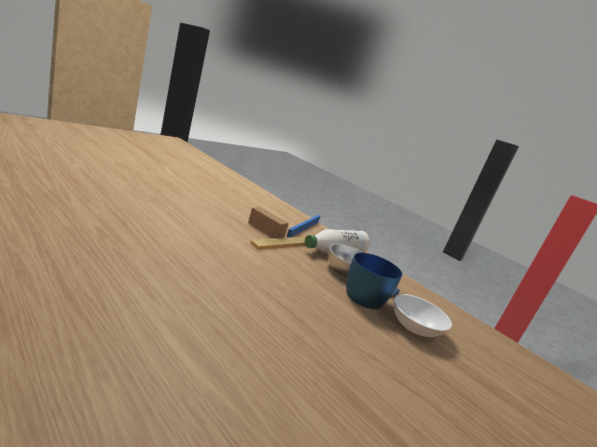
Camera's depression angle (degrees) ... 19
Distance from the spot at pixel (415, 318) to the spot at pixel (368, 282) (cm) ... 12.7
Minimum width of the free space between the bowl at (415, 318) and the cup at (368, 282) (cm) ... 0.7
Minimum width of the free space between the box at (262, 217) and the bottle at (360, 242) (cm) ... 5.6
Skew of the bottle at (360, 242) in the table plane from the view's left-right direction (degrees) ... 34
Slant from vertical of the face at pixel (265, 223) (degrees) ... 0
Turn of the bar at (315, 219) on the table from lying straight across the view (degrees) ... 65
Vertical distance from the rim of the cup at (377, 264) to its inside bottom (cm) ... 7.2
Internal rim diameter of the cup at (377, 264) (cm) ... 9.5
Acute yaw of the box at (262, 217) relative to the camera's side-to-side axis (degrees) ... 38
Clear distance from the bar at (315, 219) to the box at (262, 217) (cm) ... 1.6
